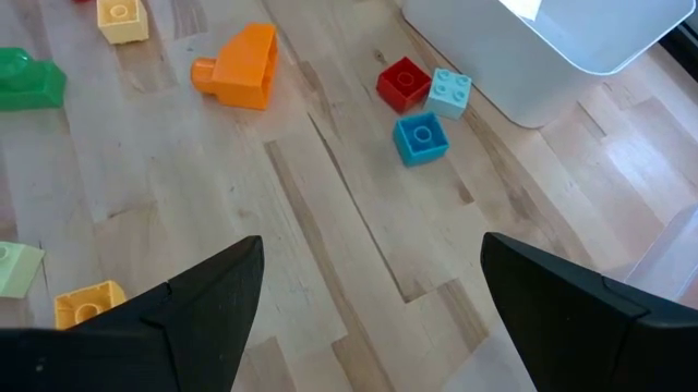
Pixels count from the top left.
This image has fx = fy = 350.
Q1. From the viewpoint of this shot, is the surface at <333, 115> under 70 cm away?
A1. yes

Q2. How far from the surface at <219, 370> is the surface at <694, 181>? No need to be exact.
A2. ~40 cm

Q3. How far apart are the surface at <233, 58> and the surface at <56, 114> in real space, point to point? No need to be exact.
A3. ~15 cm

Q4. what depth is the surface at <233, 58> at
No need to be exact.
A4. ~27 cm

